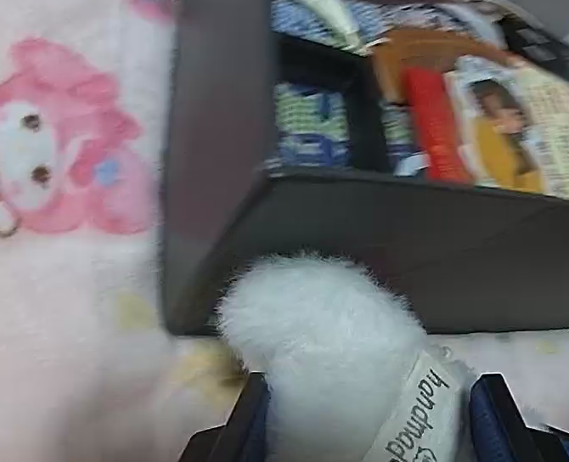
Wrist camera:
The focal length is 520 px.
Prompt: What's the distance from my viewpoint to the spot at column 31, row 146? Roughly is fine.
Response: 18 cm

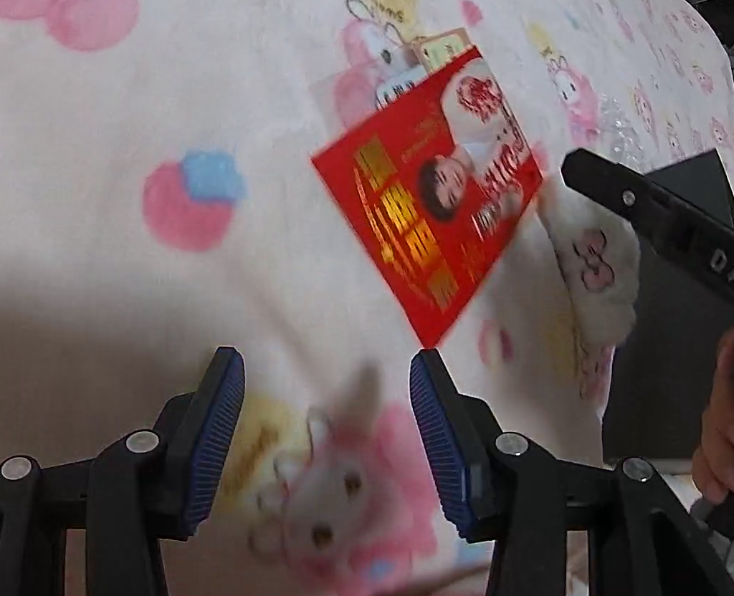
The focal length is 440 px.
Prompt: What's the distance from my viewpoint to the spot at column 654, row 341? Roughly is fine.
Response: 27 cm

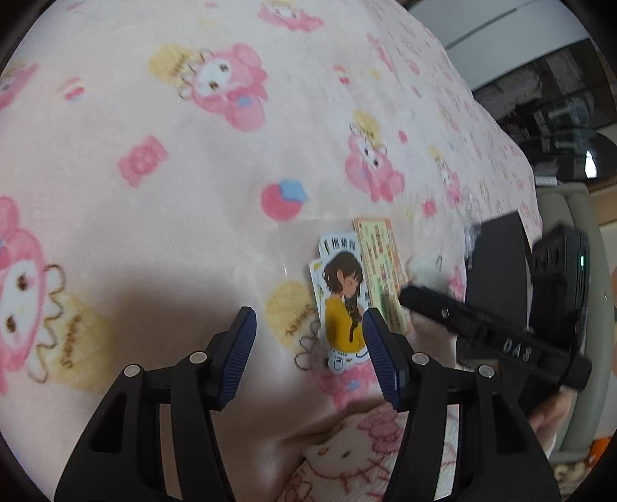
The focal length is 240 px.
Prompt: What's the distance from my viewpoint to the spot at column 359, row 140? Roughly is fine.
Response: 20 cm

